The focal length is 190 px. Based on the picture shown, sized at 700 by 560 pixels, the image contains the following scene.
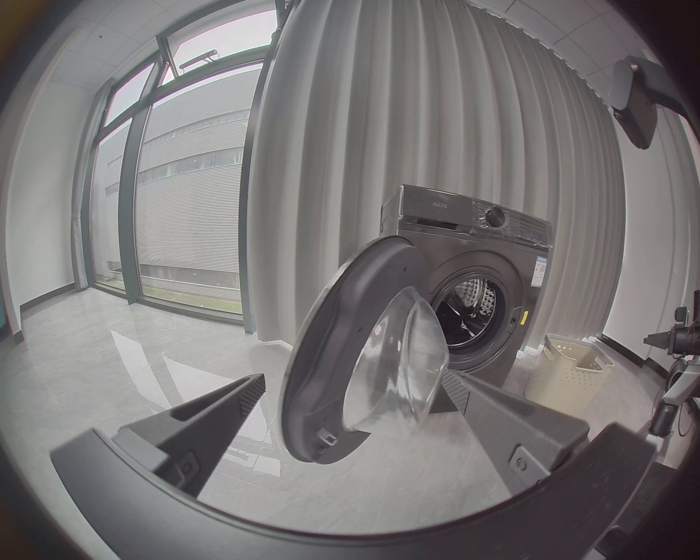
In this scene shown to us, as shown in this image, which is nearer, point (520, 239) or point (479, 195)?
point (520, 239)

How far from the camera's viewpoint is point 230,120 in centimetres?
90.5

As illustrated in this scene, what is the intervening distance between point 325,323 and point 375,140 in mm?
942

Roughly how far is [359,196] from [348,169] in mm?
144

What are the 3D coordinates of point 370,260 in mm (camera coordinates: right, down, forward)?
(26, -23, 226)

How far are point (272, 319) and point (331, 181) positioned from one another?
825 mm

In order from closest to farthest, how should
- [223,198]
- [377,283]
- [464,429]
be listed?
[377,283], [464,429], [223,198]

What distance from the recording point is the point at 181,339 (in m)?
0.951

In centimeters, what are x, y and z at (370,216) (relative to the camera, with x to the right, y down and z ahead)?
(10.9, -30.8, 90.1)

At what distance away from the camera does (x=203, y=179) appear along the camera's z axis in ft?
3.374

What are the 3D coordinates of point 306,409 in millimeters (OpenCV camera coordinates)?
(-45, 136, 172)

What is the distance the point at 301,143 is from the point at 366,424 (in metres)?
1.047

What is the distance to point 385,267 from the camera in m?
0.232

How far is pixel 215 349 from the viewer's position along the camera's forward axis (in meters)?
0.939

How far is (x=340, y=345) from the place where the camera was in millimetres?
193

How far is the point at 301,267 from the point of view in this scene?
0.949 m

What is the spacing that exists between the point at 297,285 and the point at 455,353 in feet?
2.565

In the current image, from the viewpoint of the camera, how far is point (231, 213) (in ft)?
3.477

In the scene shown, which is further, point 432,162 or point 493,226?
point 432,162

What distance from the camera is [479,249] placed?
486mm

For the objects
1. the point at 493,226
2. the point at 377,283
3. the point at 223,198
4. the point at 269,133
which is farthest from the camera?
the point at 223,198

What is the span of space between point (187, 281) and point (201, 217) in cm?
57.6

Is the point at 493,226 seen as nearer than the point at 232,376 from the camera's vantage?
Yes
